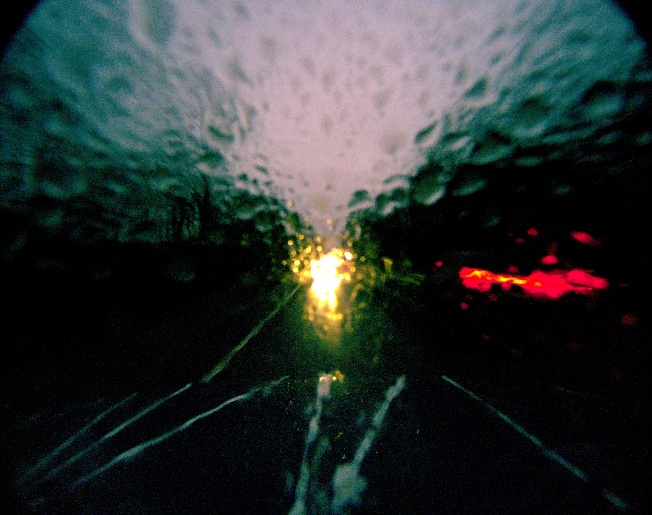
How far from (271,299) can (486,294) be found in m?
8.55

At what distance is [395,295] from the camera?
394 inches

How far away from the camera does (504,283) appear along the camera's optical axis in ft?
11.8

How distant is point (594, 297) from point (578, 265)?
516 millimetres

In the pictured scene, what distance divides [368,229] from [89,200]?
71638 millimetres

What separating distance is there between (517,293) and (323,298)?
278 inches

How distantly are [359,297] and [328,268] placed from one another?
2268 cm

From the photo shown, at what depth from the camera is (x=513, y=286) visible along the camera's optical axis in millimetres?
3437

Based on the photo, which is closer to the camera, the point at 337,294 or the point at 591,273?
the point at 591,273

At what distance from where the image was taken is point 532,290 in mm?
3129

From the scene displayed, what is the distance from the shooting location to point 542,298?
2936 mm

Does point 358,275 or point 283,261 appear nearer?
point 358,275

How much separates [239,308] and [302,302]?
7.91 feet

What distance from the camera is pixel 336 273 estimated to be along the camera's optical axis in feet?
76.2

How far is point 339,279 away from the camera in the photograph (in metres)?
18.0

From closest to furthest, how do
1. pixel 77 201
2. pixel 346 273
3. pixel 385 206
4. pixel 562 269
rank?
pixel 562 269
pixel 77 201
pixel 346 273
pixel 385 206

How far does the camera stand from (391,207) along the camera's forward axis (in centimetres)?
5102

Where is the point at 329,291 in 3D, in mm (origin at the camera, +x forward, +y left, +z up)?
(11694, -121, -1591)

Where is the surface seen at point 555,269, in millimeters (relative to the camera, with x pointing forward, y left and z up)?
(2920, -2908, -120)

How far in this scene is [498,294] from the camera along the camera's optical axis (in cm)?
367

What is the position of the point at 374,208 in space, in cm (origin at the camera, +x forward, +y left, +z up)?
(6187, -1288, 1392)

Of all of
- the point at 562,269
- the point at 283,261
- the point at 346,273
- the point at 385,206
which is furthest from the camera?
the point at 283,261

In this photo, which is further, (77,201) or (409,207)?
(409,207)
